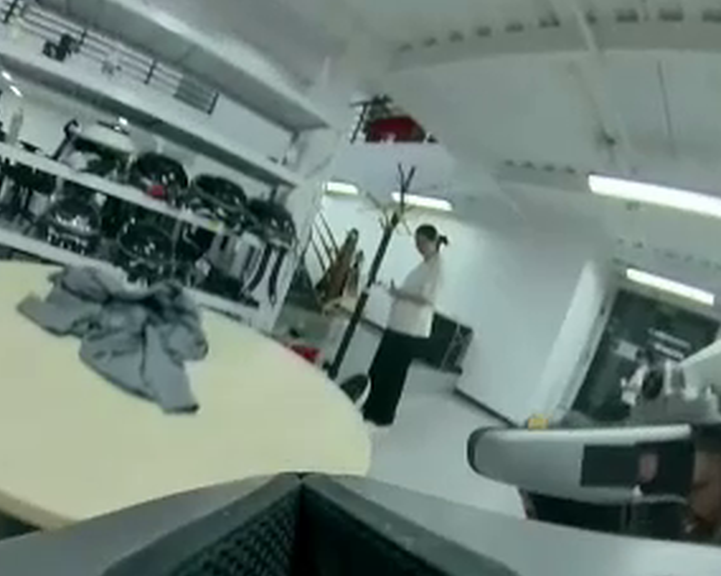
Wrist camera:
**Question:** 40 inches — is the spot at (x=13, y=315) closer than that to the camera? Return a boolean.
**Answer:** true

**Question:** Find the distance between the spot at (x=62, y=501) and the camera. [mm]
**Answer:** 266 millimetres

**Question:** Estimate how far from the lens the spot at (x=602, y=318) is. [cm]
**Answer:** 603.9 centimetres

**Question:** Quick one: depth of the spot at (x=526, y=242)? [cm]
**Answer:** 521.9 centimetres

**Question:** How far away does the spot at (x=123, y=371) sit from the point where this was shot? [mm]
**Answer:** 533 millimetres

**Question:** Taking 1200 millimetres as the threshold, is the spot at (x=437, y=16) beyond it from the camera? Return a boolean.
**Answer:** true

